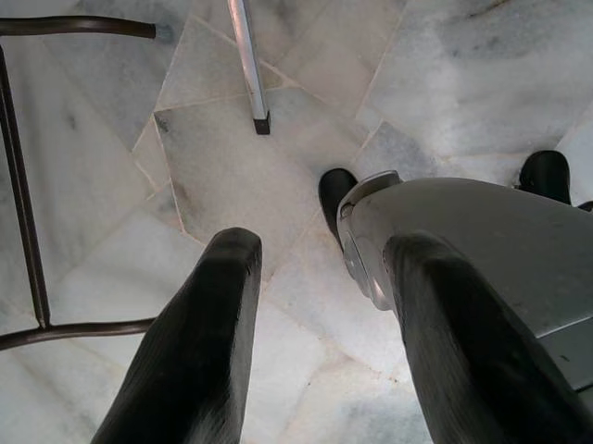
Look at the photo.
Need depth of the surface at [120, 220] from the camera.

65.3 centimetres

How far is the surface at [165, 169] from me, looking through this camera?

63.6 centimetres

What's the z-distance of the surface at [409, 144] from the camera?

60.8 centimetres

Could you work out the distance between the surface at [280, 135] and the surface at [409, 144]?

20.8 centimetres

